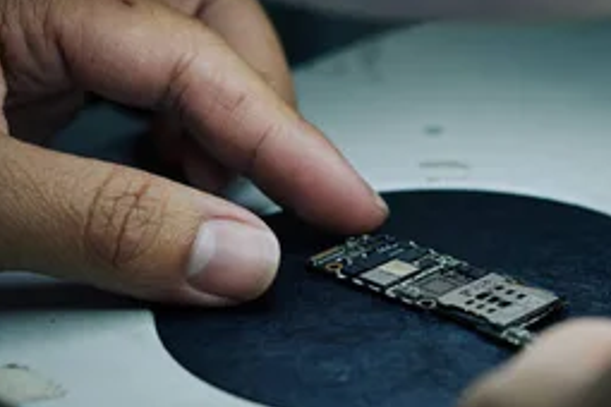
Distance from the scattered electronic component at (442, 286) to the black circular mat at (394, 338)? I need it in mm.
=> Roughly 18mm
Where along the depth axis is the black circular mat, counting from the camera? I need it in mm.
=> Roughly 360mm
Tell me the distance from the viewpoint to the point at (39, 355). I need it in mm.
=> Roughly 356mm
